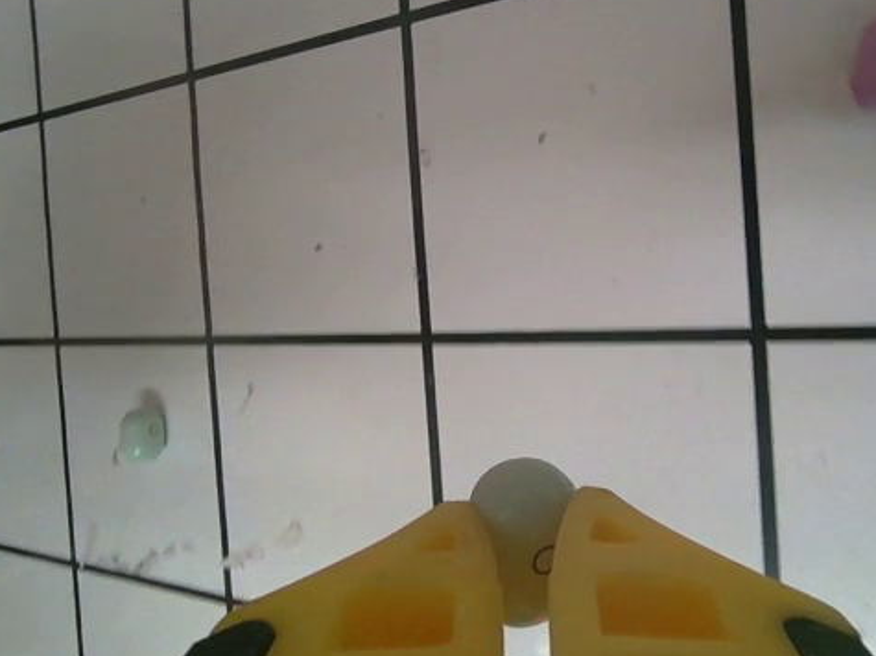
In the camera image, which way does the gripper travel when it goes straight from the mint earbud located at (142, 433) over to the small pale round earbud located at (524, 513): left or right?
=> Right
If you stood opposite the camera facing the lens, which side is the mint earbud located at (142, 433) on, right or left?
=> Right
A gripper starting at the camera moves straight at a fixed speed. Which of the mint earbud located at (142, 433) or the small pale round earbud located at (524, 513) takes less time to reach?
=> The small pale round earbud
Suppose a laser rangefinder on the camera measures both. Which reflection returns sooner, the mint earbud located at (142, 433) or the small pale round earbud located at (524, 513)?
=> The small pale round earbud
